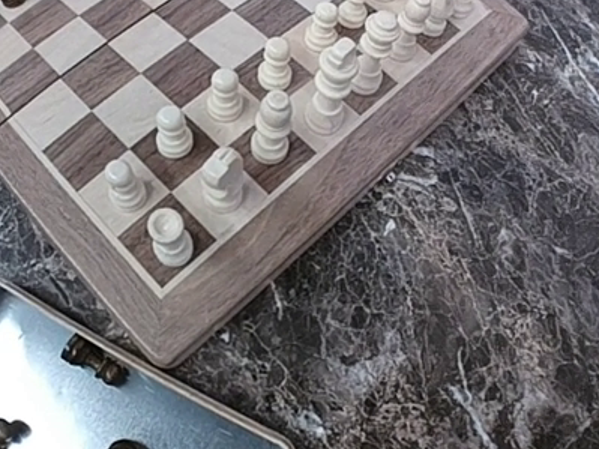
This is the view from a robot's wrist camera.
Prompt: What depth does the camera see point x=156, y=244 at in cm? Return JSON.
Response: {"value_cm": 19.9}

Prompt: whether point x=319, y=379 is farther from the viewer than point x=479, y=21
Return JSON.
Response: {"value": false}

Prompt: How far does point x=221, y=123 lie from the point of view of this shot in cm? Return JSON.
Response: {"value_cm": 23.3}

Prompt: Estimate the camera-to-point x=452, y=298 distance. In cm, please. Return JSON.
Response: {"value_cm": 24.6}

